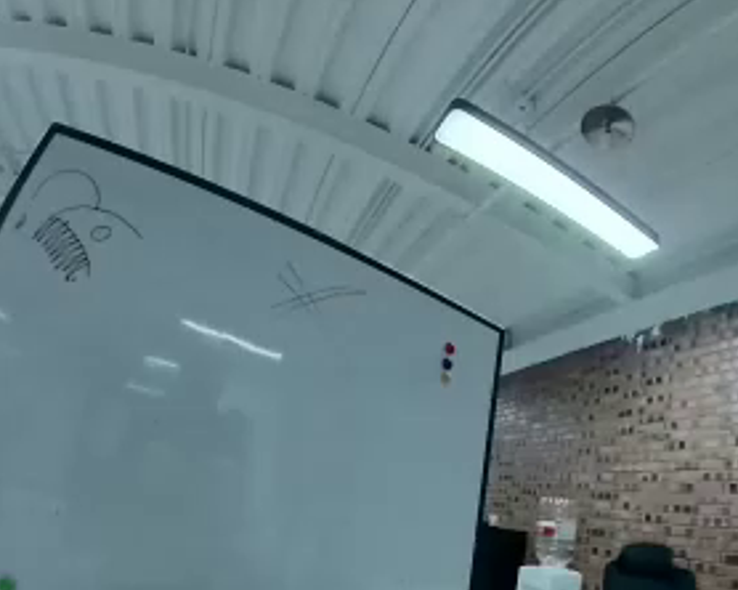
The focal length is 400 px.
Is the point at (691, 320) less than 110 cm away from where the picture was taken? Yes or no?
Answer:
No
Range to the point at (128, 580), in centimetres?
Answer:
Depth: 55.5 cm.
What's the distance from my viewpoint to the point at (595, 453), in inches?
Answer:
The camera is 85.6 in from the point at (595, 453).
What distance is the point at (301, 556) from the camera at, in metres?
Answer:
Roughly 0.696 m.
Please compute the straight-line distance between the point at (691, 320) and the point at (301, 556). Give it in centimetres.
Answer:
Best guess: 242.2 cm.
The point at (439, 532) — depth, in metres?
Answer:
Somewhere near 0.847 m.
